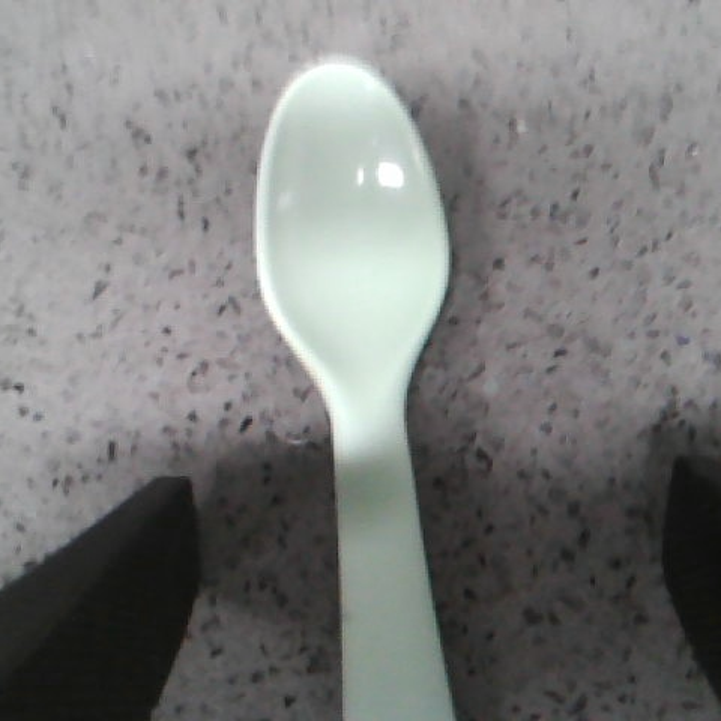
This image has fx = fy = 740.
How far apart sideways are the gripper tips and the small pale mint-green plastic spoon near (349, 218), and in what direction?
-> left 0.014 meters
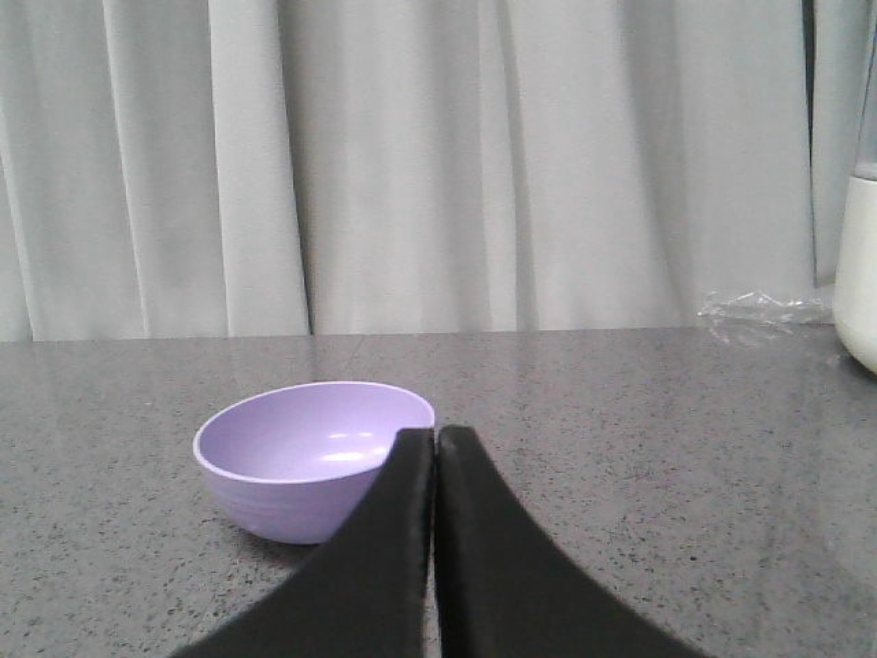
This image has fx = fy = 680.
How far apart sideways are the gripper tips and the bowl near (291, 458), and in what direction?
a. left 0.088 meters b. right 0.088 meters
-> a
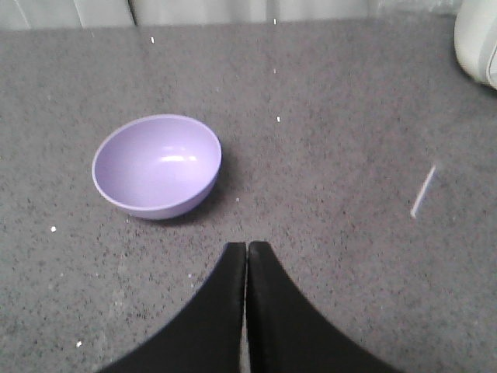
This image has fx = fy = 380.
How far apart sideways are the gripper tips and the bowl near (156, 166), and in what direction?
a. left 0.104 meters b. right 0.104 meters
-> a
